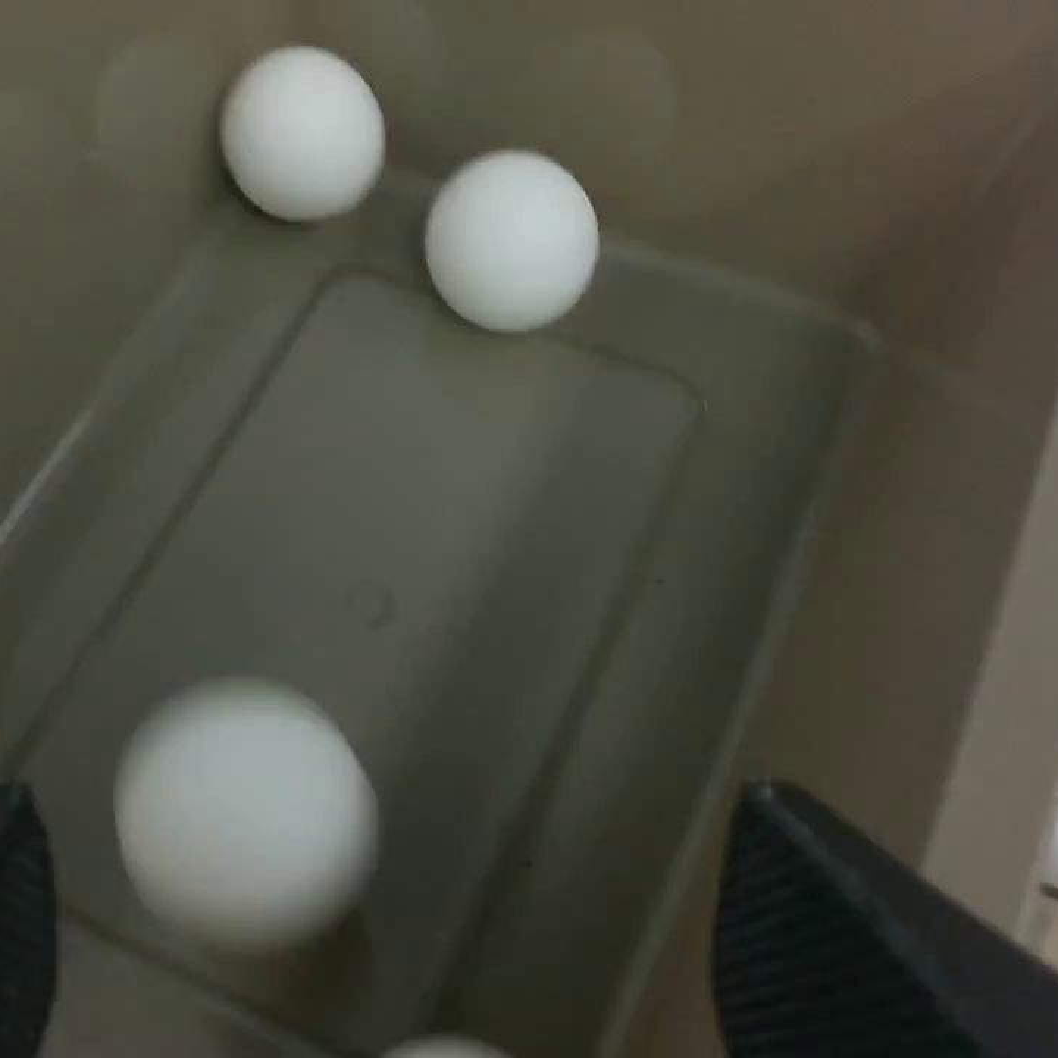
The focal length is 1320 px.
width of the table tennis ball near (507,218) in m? 0.038
